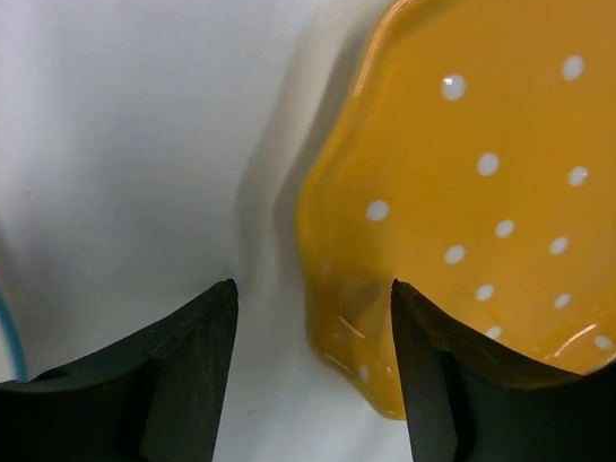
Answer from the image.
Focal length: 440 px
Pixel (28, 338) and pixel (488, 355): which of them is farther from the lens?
Pixel (28, 338).
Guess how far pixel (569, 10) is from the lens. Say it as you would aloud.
Five inches.
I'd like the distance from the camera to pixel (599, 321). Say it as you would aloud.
Eight inches.
